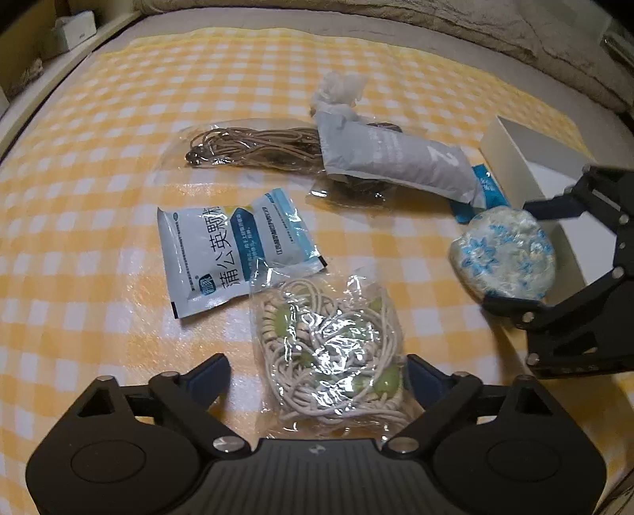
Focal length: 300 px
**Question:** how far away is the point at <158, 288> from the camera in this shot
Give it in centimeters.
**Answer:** 16.3 cm

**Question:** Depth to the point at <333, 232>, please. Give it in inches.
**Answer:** 8.1 in

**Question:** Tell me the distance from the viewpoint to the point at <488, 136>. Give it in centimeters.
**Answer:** 26.1 cm

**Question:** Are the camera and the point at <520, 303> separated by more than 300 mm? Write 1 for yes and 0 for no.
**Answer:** 0

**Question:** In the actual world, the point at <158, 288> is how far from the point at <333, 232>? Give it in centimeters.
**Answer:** 12.3 cm

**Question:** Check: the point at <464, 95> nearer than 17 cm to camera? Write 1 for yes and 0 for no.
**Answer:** 0

